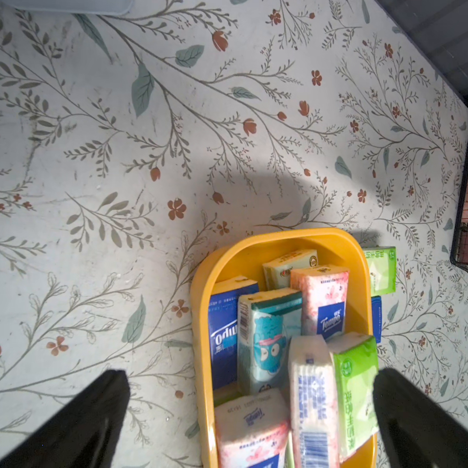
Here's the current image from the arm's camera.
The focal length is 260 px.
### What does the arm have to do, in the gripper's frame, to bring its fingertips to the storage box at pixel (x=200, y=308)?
Left 28 mm, down 23 mm, forward 62 mm

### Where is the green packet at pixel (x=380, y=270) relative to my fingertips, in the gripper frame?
Right 154 mm, down 83 mm, forward 188 mm

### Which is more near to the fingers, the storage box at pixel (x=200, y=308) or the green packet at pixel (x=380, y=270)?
The storage box

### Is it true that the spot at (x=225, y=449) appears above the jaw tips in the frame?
No

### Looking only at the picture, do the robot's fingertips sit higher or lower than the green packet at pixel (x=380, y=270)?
Lower

